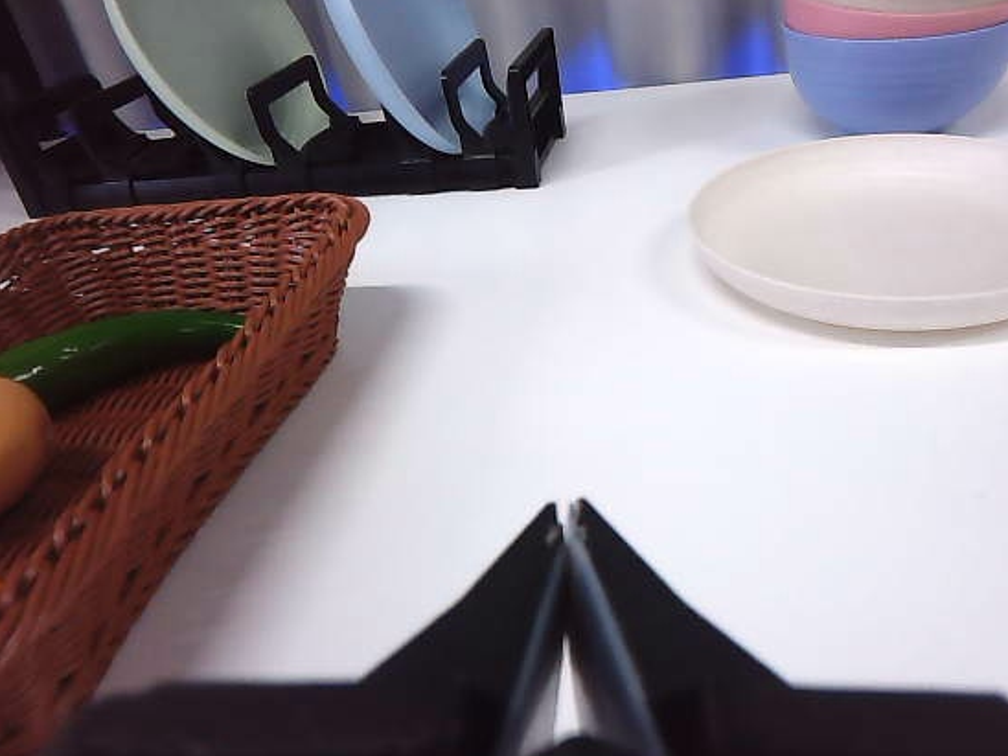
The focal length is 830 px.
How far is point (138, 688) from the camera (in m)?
0.252
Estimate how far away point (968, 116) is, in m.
0.588
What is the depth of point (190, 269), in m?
0.426
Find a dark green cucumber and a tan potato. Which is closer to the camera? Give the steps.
Dark green cucumber: at (68, 365), depth ≈ 35.3 cm
Tan potato: at (8, 422), depth ≈ 28.5 cm
Depths: 28.5 < 35.3
Closer to the camera: tan potato
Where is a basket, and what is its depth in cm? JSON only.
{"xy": [151, 453], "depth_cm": 24.0}
